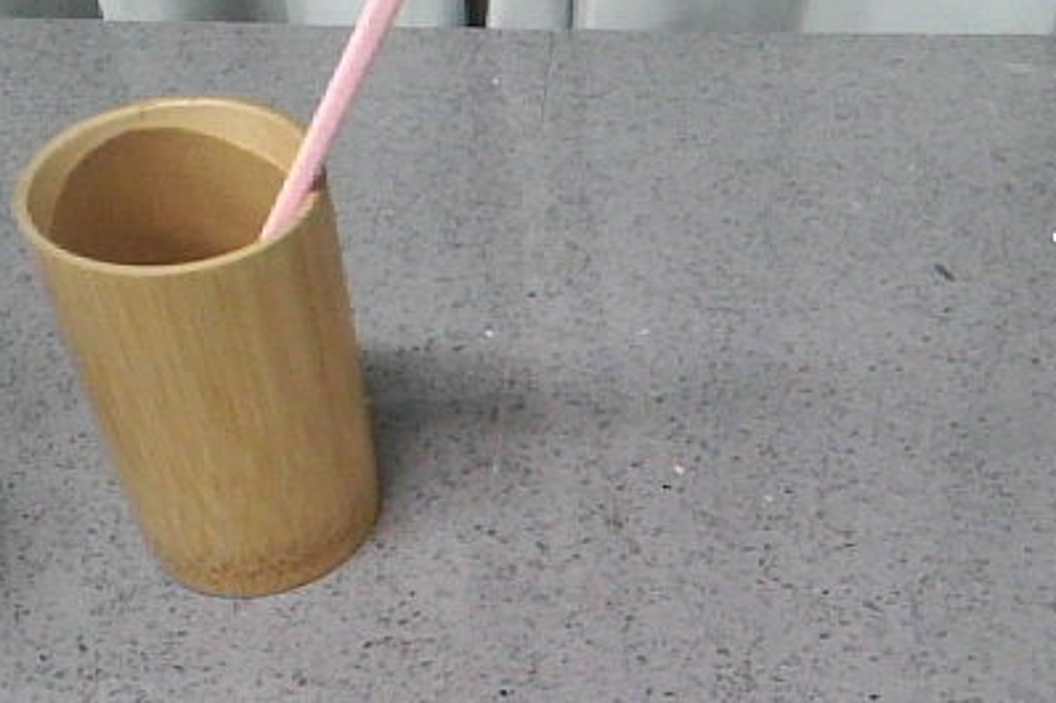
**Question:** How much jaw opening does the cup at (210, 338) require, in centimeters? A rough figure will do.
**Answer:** The cup at (210, 338): about 7 centimeters.

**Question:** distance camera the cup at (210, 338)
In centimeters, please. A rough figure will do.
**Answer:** Somewhere near 33 centimeters.

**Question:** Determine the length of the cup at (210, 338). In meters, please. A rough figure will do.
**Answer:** I'd put the cup at (210, 338) at 0.15 meters.

